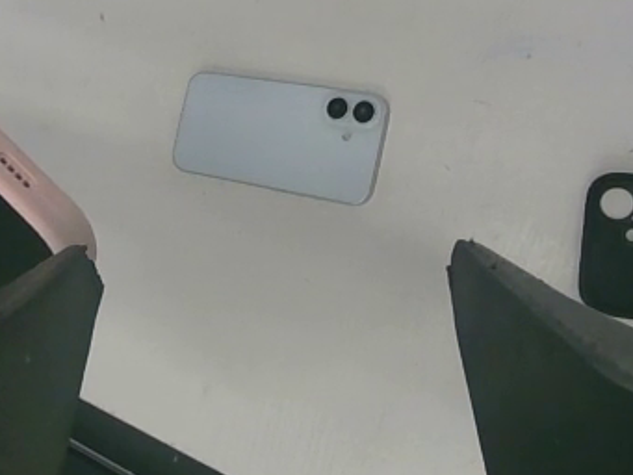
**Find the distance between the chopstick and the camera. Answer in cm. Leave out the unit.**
no chopstick visible

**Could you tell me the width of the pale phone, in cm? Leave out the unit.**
7.1

